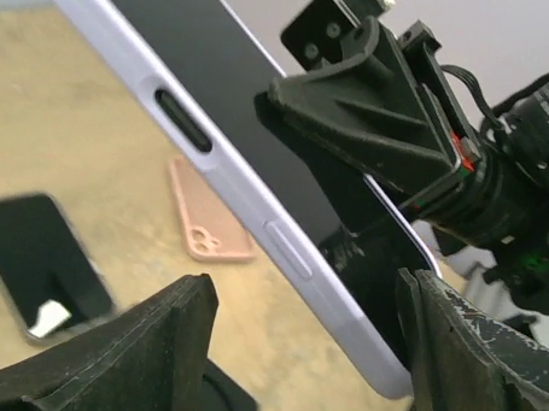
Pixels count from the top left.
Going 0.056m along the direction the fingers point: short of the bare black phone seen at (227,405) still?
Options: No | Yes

Yes

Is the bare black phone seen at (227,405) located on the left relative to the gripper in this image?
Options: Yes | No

Yes

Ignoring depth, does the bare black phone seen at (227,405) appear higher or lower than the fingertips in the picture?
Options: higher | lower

lower

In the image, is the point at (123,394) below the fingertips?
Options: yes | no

yes

